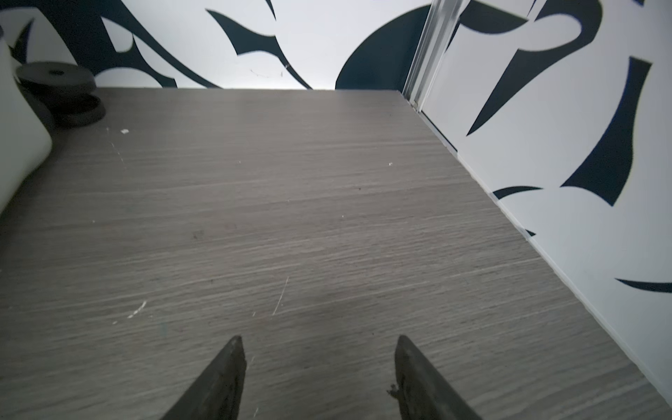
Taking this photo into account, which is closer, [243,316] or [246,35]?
[243,316]

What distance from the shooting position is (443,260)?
20.9 centimetres

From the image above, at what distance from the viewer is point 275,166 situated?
0.262 meters

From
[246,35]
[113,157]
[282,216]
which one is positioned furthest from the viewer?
[246,35]

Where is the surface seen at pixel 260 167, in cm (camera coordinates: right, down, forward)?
(-6.8, -4.4, 25.8)

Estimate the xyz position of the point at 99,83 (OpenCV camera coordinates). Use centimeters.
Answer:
(-33.3, -18.0, 35.3)

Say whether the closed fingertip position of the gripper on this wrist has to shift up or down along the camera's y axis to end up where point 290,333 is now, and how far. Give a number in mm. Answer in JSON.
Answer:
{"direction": "down", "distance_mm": 25}

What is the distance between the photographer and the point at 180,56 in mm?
352

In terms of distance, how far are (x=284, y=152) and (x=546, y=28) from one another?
313 mm

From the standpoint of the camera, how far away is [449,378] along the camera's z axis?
14.8 centimetres

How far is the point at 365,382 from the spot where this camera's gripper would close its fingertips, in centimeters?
7.1

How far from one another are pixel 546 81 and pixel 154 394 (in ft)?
1.403

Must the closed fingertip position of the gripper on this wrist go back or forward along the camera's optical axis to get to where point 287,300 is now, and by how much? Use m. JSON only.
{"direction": "forward", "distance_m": 0.074}

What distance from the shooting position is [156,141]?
26.7cm

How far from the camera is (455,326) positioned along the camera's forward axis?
17.0 centimetres

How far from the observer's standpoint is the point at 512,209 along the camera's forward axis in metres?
0.313

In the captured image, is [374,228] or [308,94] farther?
[308,94]

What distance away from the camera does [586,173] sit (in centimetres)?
23.4

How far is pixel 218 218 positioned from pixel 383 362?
16.5 centimetres

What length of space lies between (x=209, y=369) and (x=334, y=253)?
0.452ft

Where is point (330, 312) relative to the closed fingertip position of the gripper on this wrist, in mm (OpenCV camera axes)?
(7, 17, 72)

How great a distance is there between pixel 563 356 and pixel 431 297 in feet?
0.304

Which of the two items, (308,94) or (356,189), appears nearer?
(356,189)

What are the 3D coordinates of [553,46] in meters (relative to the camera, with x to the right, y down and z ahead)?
(0.246, -0.164, 0.251)

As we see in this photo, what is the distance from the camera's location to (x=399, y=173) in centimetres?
28.0

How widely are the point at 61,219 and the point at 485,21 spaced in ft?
1.701

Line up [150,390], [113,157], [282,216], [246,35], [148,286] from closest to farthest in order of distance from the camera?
[150,390] → [148,286] → [282,216] → [113,157] → [246,35]
